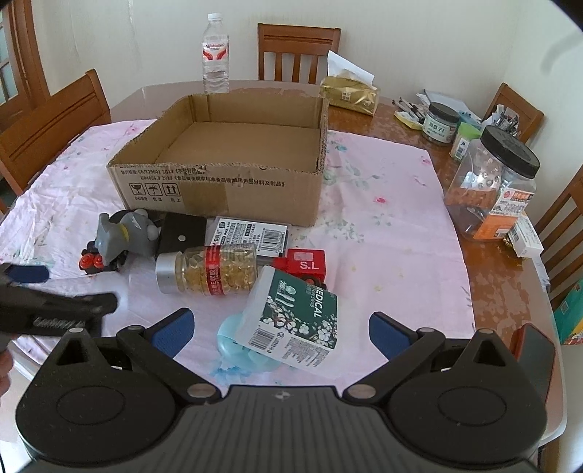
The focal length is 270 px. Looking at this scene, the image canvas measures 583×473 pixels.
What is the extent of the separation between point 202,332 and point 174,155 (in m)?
0.285

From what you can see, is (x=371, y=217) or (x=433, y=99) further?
(x=433, y=99)

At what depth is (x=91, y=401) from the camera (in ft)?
0.140

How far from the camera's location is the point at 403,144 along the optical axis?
18.45 inches

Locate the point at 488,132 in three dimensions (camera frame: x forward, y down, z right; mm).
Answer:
(240, -145, 253)

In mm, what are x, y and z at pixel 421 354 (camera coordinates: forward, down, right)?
(70, 32, 42)

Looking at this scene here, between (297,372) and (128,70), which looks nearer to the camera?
(297,372)

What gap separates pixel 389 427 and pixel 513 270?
394 millimetres

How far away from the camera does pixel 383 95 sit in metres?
1.189

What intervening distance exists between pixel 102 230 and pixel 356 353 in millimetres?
268

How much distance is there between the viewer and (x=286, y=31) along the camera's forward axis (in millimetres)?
956

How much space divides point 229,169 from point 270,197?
0.052 metres

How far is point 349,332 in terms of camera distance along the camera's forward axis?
23.7 centimetres

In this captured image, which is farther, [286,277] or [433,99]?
[433,99]

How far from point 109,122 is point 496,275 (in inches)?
33.29

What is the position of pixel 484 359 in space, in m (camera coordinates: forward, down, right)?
(0.068, 0.038, 0.069)

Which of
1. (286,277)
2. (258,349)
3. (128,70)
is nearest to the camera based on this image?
(258,349)

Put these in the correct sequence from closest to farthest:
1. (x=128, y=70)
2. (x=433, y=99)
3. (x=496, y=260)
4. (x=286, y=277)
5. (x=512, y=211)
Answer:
(x=286, y=277) < (x=512, y=211) < (x=496, y=260) < (x=433, y=99) < (x=128, y=70)

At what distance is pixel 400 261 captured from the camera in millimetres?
289

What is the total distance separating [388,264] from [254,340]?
0.182 meters

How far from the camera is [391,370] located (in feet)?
0.211

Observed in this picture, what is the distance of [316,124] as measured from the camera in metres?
0.447

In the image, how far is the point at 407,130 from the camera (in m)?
0.515
